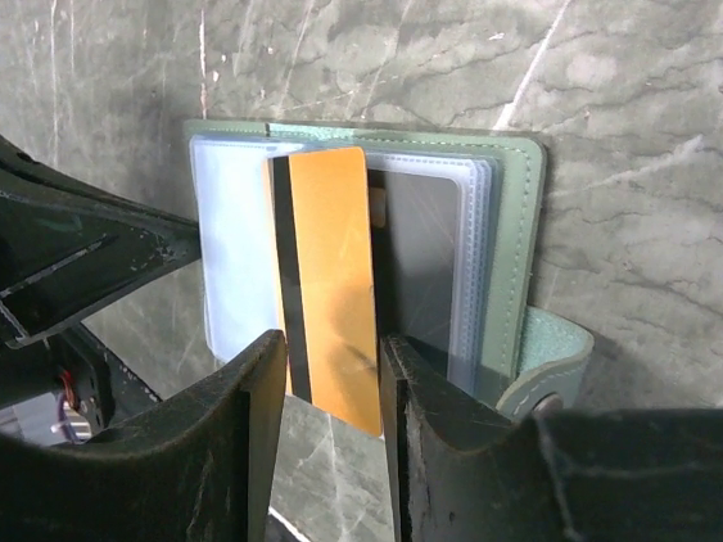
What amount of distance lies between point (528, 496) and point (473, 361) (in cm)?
9.6

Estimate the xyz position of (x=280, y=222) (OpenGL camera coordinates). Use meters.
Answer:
(-0.027, 0.016, -0.169)

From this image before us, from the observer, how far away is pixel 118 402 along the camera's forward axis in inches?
14.55

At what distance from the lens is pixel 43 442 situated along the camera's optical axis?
602 millimetres

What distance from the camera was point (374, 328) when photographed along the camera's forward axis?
147 mm

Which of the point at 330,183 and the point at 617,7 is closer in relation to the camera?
the point at 617,7

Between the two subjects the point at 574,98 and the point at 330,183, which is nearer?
the point at 574,98

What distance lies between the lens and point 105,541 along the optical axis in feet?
0.166

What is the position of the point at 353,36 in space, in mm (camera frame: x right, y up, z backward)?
(-2, 69, -149)

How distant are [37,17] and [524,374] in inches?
13.98

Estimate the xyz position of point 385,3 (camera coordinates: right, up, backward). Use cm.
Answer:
(0.7, 7.3, -13.9)

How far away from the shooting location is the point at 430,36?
0.435 ft

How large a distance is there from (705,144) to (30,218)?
0.701ft

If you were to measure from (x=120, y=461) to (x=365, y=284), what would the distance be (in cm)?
10.2

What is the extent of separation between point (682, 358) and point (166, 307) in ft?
0.805

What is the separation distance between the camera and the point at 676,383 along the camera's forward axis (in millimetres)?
111

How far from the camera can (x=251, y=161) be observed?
17.6 centimetres

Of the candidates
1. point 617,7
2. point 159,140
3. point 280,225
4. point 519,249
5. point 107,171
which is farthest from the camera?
point 107,171

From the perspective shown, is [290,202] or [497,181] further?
[290,202]

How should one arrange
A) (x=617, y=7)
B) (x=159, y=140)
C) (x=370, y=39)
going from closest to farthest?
(x=617, y=7) → (x=370, y=39) → (x=159, y=140)

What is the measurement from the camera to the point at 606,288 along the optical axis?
11.6 cm

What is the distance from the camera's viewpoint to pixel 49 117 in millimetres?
335

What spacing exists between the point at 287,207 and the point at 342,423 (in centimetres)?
8.7
